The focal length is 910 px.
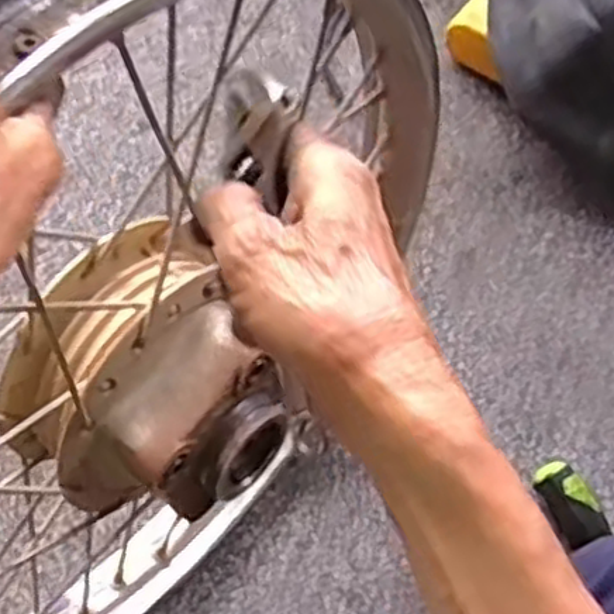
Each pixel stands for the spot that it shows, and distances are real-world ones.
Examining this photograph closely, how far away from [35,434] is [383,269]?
10.27 inches

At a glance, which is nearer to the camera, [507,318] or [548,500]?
[548,500]

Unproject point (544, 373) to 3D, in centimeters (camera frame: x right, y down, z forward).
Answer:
(19.3, 5.6, 77.3)

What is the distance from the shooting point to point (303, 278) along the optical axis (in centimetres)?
27.9

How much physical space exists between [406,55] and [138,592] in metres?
0.400

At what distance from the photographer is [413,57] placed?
51.1 centimetres

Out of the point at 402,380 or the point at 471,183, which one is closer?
the point at 402,380

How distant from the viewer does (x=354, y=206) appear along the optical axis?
297 millimetres

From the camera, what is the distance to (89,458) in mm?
449

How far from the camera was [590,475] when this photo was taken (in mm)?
745

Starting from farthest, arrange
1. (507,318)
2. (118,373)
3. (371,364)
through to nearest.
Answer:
(507,318) → (118,373) → (371,364)

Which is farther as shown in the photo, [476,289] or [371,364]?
[476,289]

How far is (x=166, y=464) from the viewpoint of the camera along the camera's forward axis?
42.5cm

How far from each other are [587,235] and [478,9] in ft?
0.748

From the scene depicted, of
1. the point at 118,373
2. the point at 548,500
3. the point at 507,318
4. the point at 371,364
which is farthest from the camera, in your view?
the point at 507,318

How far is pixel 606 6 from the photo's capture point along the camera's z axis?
804 millimetres

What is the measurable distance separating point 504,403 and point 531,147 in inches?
9.44

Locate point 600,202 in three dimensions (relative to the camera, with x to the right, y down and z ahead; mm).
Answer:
(253, -91, 831)

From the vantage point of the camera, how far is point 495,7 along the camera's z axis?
811mm

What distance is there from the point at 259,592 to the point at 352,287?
0.469 metres

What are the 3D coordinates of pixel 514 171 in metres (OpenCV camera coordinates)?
(0.182, -0.120, 0.839)

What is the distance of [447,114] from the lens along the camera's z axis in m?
0.856

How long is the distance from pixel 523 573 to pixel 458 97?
654 millimetres
